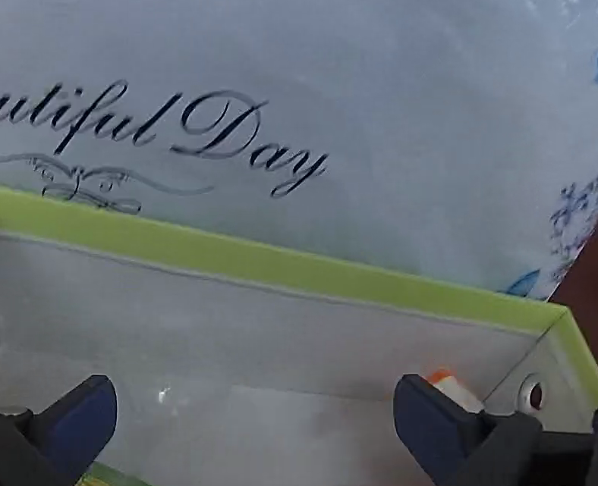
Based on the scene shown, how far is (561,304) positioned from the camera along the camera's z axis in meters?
0.291

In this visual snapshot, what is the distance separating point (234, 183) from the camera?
0.202m

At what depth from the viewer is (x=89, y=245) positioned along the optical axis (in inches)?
7.87

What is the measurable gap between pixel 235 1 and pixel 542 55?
0.117 meters

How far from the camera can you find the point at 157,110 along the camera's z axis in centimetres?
17.9

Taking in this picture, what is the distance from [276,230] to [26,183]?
97 millimetres

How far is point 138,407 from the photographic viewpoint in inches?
9.47

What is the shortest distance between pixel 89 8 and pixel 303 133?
0.278ft

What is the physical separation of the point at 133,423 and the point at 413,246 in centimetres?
14.5

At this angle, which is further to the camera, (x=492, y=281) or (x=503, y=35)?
(x=492, y=281)

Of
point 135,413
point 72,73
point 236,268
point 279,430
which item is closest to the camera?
point 72,73

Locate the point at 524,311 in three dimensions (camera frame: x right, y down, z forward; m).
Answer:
(0.110, 0.033, 0.259)

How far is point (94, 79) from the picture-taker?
0.550 ft

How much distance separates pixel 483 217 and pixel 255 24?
130 millimetres

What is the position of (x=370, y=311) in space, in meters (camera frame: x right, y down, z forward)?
(0.031, 0.029, 0.240)

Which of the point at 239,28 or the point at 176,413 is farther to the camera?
the point at 176,413

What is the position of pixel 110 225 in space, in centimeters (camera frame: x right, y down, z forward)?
(-6.8, -0.6, 19.7)

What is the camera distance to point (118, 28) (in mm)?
159

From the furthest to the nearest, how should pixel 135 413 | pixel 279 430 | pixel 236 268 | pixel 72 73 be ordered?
pixel 279 430 > pixel 135 413 > pixel 236 268 > pixel 72 73

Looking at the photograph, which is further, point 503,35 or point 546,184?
point 546,184

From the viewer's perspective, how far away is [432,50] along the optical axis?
185 millimetres

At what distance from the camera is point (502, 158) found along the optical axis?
21.9 centimetres
